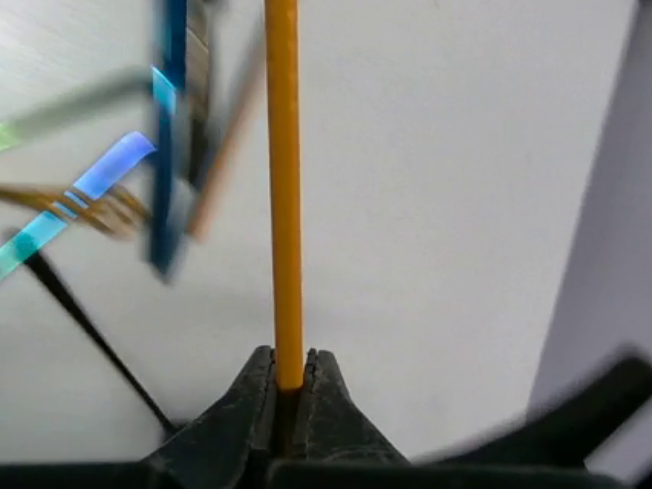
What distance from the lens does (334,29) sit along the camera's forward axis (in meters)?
0.415

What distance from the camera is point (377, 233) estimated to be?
1.591 feet

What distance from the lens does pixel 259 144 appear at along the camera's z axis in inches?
15.25

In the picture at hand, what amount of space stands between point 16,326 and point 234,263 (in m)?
0.137

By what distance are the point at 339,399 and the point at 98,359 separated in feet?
0.869

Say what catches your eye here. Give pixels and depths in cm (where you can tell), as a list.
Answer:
- blue knife (170, 107): 33.8 cm
- orange-tan chopstick (282, 153)

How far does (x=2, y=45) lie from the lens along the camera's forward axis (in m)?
0.275

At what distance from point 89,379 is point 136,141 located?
135 millimetres

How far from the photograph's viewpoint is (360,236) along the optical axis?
1.542ft

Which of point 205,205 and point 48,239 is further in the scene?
point 205,205

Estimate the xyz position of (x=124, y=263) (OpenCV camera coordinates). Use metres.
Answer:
(-0.112, 0.011, 0.334)

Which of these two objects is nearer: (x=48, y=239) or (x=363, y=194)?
(x=48, y=239)

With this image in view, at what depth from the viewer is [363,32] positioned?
0.434 m

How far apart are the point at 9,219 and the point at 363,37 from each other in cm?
26.7

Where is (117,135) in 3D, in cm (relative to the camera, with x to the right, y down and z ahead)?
(-11.0, -5.7, 31.9)

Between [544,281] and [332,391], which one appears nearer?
[332,391]

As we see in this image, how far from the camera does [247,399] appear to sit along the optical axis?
0.104 m

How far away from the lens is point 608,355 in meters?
0.762
